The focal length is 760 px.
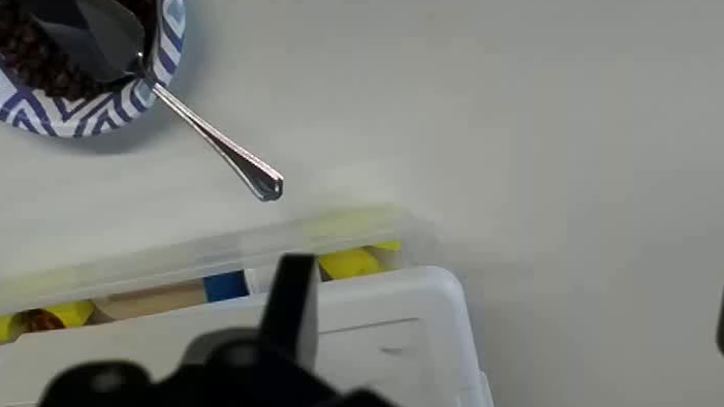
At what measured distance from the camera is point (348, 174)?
512 millimetres

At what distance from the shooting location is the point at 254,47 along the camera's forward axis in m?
0.486

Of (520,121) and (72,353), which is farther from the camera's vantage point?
(520,121)

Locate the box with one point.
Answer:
(105,351)

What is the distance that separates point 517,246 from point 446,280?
0.147 meters

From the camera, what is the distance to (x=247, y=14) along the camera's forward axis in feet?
1.575

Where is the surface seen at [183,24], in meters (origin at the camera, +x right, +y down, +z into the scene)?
(-0.104, -0.105, 0.445)

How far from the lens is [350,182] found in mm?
514

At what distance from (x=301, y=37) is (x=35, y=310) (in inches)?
9.09

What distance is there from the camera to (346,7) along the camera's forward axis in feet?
1.573

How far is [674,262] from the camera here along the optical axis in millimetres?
534

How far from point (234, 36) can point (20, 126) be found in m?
0.141

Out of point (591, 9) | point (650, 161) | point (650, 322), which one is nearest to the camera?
point (591, 9)

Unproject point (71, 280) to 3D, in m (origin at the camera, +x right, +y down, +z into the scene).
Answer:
(-0.191, 0.051, 0.502)

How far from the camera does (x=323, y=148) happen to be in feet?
1.663

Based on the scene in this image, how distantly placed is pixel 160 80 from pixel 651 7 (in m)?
0.310

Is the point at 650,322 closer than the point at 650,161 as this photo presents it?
No

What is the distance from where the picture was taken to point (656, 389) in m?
0.565
